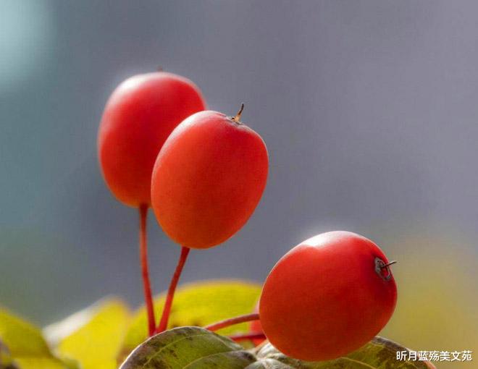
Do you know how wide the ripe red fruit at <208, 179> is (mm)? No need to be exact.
9 mm.
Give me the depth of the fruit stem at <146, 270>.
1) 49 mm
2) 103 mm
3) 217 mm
2
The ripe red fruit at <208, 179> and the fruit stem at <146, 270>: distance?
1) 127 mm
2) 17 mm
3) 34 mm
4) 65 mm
2
